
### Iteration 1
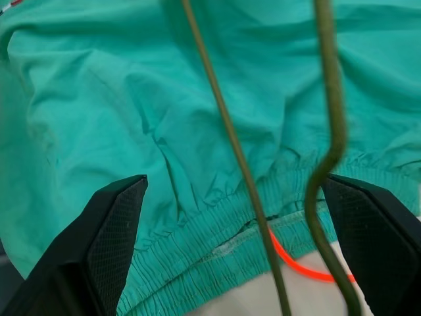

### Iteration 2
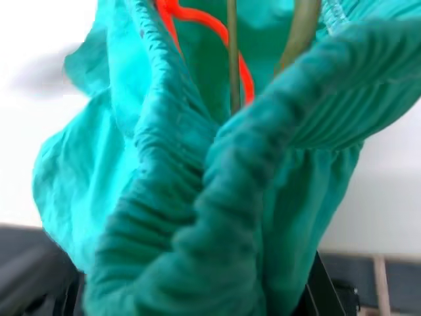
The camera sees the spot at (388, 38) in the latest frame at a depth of 3 inches.
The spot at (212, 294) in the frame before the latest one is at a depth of 7 inches.
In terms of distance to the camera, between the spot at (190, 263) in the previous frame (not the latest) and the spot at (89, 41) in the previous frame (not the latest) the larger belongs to the spot at (89, 41) in the previous frame (not the latest).
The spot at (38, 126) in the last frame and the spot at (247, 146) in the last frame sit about 11 inches from each other.
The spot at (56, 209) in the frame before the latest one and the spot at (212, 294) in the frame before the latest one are 5 inches apart.
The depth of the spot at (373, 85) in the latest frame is 3 inches.
